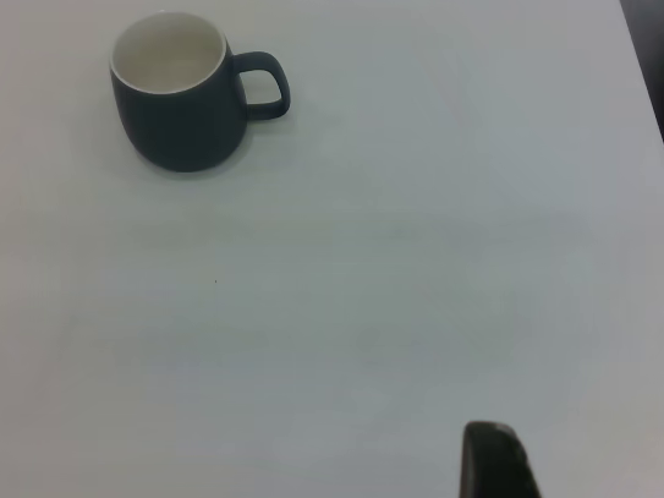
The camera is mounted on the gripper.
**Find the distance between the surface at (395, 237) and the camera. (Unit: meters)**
The surface at (395, 237) sits about 0.544 m away.

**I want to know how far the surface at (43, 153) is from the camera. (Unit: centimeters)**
It's roughly 58.7 cm from the lens.

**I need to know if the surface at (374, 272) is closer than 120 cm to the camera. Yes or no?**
yes

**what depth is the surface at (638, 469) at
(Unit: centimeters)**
About 45.7 cm from the camera.

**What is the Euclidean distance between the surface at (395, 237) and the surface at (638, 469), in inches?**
~8.6 in

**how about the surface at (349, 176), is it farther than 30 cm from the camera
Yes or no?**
yes

